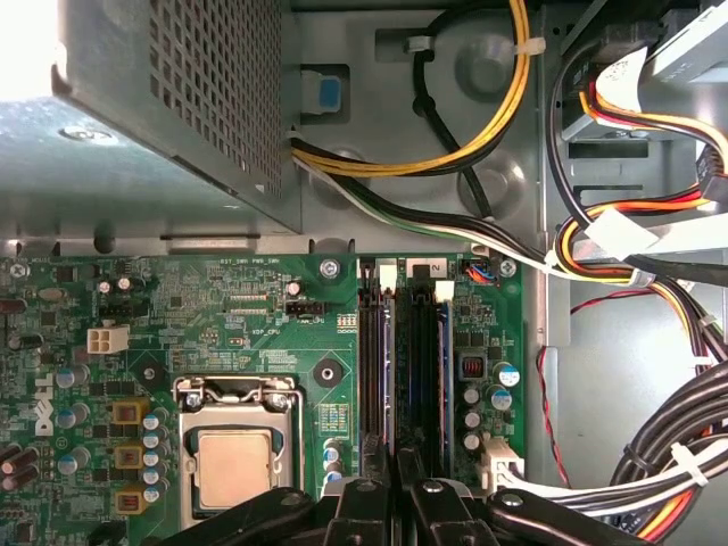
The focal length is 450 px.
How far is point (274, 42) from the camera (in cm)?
14.7
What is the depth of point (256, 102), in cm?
12.4
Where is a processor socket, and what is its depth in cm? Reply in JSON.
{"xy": [238, 466], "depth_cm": 18.1}
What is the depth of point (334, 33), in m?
0.197
